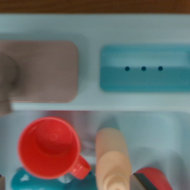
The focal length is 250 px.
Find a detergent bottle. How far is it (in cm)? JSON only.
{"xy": [112, 158], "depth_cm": 19.8}
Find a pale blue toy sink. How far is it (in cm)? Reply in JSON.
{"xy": [165, 132], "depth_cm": 27.1}
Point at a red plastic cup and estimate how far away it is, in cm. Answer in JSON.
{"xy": [49, 146], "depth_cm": 27.4}
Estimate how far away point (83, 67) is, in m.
0.207
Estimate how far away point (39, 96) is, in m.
0.196
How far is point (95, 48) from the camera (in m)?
0.206
